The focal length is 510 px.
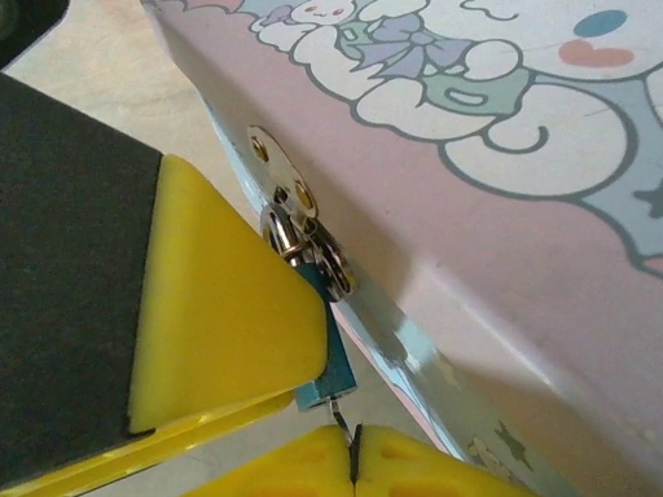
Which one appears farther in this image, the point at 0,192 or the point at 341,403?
the point at 341,403

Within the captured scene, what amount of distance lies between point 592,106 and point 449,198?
0.025 m

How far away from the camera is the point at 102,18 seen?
0.436 metres

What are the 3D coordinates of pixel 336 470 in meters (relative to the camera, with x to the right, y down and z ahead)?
(0.001, 0.032, 0.073)

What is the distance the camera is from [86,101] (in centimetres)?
34.8

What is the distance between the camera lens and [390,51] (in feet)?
0.273

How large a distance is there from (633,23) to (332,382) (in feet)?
0.249

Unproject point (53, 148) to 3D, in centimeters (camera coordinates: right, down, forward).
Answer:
(-3.3, -1.2, 6.2)

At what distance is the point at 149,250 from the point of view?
62 millimetres

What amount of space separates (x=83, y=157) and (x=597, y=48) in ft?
0.240

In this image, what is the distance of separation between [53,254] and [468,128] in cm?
5.3

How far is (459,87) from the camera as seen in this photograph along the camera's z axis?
2.89 inches

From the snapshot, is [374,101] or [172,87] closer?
[374,101]

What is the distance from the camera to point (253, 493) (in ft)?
0.230

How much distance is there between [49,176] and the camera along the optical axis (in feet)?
0.197

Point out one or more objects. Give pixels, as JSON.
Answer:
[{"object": "key", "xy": [338, 417]}]

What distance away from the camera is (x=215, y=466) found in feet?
0.503

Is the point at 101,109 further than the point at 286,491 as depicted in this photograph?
Yes
